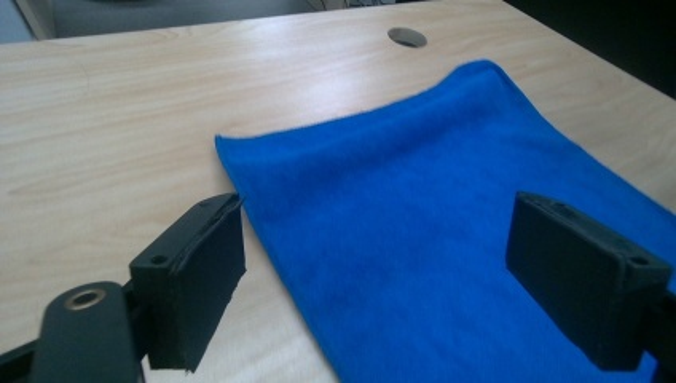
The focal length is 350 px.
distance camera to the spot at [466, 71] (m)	0.364
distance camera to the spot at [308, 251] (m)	0.212
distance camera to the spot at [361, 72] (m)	0.355
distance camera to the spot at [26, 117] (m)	0.250
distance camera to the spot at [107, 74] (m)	0.295
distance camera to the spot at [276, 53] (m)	0.355
